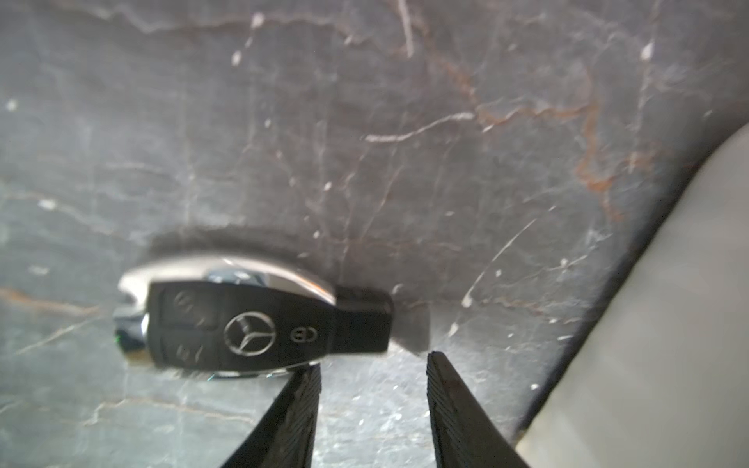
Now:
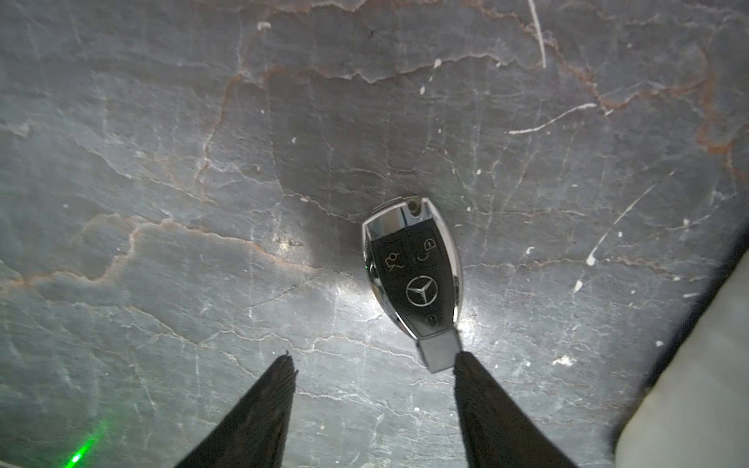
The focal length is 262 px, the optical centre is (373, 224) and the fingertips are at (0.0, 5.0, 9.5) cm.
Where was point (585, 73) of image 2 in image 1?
[461, 72]
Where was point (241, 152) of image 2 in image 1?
out of view
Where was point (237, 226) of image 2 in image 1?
out of view
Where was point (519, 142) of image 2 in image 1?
[380, 152]
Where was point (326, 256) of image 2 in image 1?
[100, 290]
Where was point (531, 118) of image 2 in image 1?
[395, 122]
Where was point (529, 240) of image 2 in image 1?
[396, 277]
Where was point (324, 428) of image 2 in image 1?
out of view
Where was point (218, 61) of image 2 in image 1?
out of view
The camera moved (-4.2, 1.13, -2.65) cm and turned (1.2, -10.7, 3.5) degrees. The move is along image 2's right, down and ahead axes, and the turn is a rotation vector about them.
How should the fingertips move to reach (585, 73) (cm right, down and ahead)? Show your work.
Match in image 1: (461, 72)
Lens distortion: small
Without the rotation = (461, 72) rotated by (-1.2, 10.7, -3.5) degrees = (508, 60)
Parallax in x = 508 − 585 = -77 px
Pixels from centre = 508 − 373 = 135 px
Depth = (focal length × move right − pixels from centre × move ahead) / parallax = (262 × (-4.2) − 135 × (-2.65)) / (-77) = (-1100.4 − (-357.75)) / (-77) = -742.65 / (-77) = 9.6 cm
Right of the camera ≈ 7.8 cm
Down from the camera ≈ -5.2 cm
From the fingertips = (right, down, depth) − fingertips = (7.8, -5.2, 9.6) − (0.0, 5.0, 9.5) = (7.8, -10.2, 0.1) cm
Is that point where the fingertips would close? no
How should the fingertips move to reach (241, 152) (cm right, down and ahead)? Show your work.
Match in image 1: out of view, so can't triangulate
Estimated depth ≈ 10.4 cm
Right of the camera ≈ -5.2 cm
Down from the camera ≈ -2.7 cm
From the fingertips = (right, down, depth) − fingertips = (-5.2, -2.7, 10.4) − (0.0, 5.0, 9.5) = (-5.2, -7.7, 0.9) cm
Is that point where the fingertips would close? no
